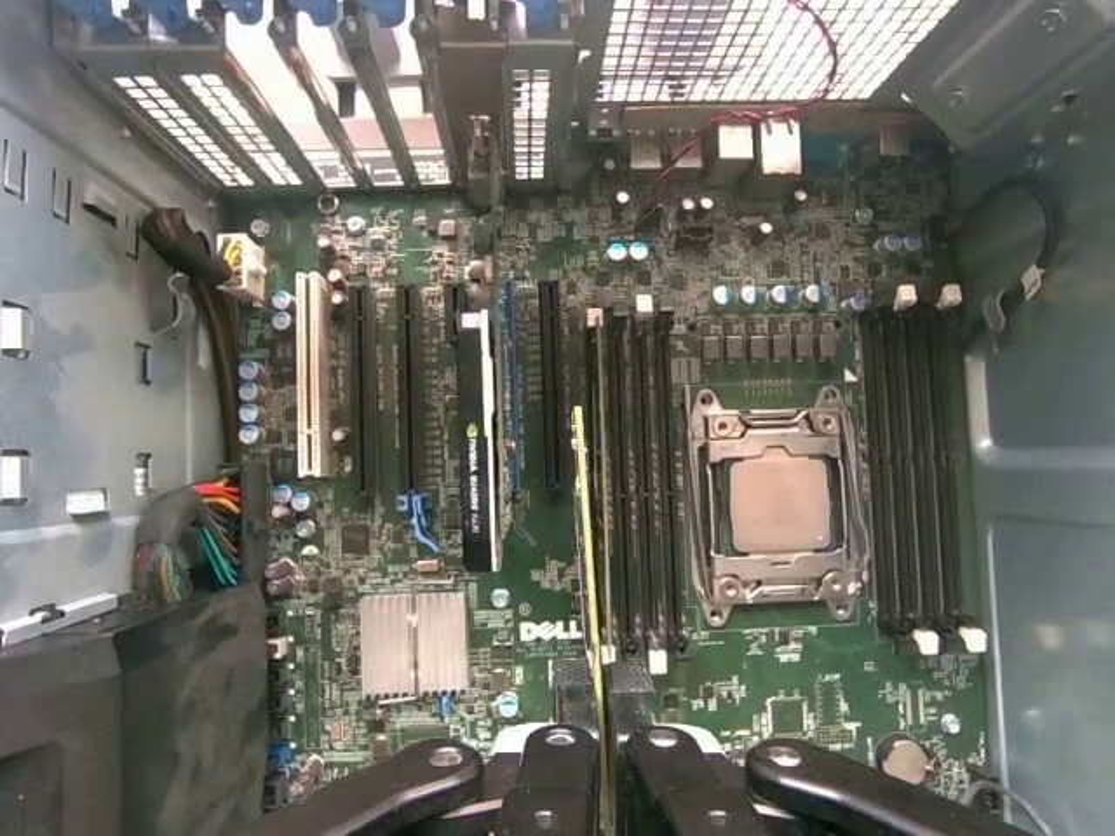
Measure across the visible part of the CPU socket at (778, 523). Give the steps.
Physical size ≈ 8.3 cm
Endpoints: (774, 410), (781, 602)
Size in the image = √((781 − 774)² + (602 − 410)²) = 192 px
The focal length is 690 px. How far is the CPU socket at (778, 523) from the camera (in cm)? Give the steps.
Depth = focal length × physical size / size in the image = 690 × 8.3 / 192 = 29.8 cm
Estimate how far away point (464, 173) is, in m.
0.285
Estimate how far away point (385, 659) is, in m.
0.284
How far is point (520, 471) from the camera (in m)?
0.299
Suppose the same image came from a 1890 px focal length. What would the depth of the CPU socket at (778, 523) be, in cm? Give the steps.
Depth = focal length × physical size / size in the image = 1890 × 8.3 / 192 = 81.7 cm
